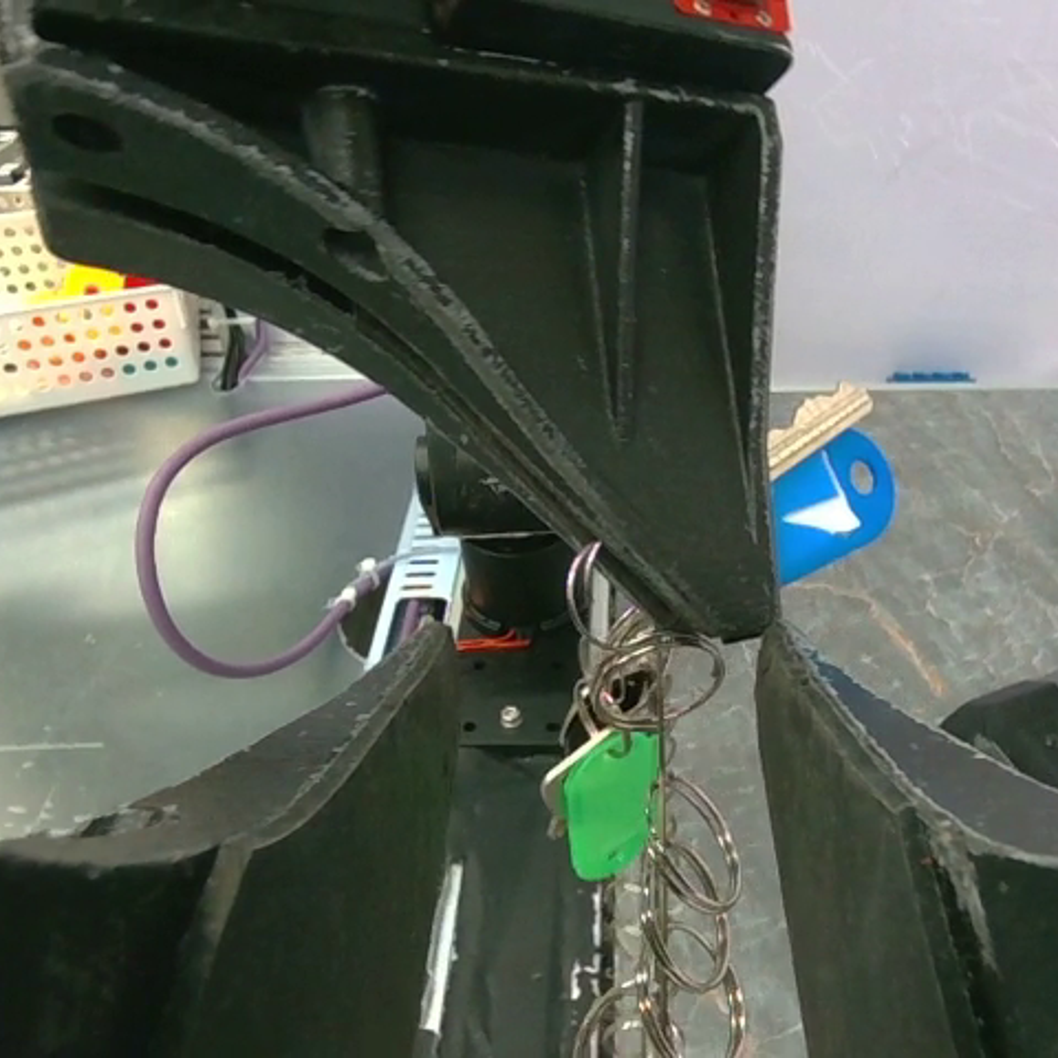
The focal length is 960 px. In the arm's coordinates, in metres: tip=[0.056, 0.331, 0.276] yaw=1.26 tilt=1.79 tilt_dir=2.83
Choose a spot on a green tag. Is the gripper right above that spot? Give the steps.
Green tag: at (611, 776)
Where the gripper would land: (606, 639)
Offset right in the picture ≈ 0.001 m
Offset up in the picture ≈ -0.010 m
Picture right, in the arm's axes = (cos(yaw), sin(yaw)) = (cos(1.26), sin(1.26)) = (0.306, 0.952)
Picture up, in the arm's axes = (-sin(yaw), cos(yaw)) = (-0.952, 0.306)
Move = offset right · picture right + offset up · picture up = 0.001 · (0.306, 0.952) + (-0.010) · (-0.952, 0.306) = (0.010, -0.002) m
Goal = tip + move = (0.056, 0.331) + (0.010, -0.002) = (0.066, 0.329) m
Distance to move = √(0.010² + (-0.002)²) = 0.010 m
Lined up (within 0.02 m)? 0.010 < 0.02, so yes
